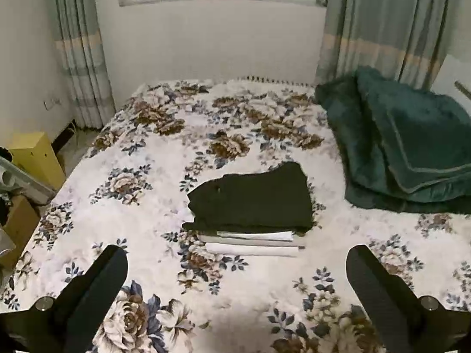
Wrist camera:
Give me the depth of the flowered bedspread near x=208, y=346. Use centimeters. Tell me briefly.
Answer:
The distance between the lens and the flowered bedspread near x=208, y=346 is 51 centimeters.
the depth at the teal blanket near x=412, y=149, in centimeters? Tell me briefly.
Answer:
Seen from the camera, the teal blanket near x=412, y=149 lies at a depth of 75 centimeters.
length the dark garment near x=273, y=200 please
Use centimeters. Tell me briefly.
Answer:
Tip to tip, the dark garment near x=273, y=200 measures about 32 centimeters.
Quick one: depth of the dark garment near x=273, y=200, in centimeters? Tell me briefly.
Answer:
The dark garment near x=273, y=200 appears at a camera distance of 67 centimeters.
